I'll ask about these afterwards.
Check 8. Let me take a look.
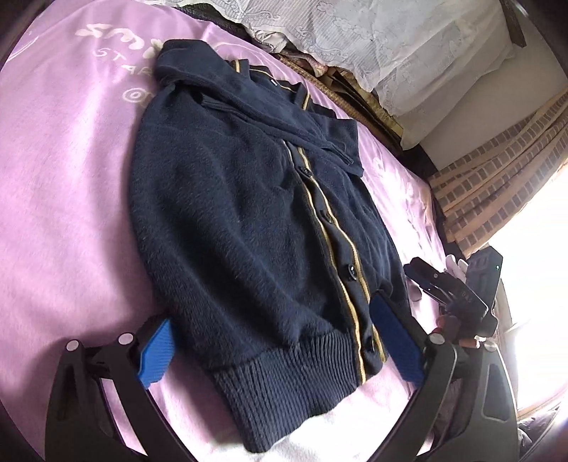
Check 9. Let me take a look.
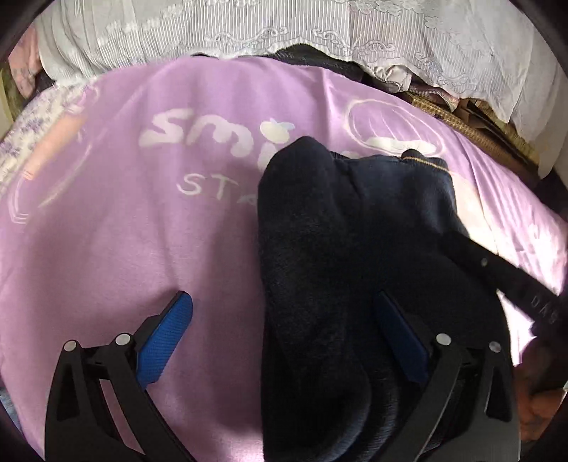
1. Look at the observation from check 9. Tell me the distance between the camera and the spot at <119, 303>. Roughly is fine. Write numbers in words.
nine centimetres
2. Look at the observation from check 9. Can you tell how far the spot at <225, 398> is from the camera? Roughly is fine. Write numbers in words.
eight centimetres
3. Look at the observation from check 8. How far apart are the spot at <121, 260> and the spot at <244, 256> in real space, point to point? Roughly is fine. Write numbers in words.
seven centimetres
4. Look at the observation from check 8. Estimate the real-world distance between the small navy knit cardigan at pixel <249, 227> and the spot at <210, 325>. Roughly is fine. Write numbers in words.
seven centimetres
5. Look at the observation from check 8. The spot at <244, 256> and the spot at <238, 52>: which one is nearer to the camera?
the spot at <244, 256>
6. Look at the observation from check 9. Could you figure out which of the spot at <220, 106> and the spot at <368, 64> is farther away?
the spot at <368, 64>
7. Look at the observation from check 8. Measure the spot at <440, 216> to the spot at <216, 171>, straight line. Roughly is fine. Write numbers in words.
ninety centimetres
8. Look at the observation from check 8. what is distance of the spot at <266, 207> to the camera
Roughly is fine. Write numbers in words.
sixteen centimetres
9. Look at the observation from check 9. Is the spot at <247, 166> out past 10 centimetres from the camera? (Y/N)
Y
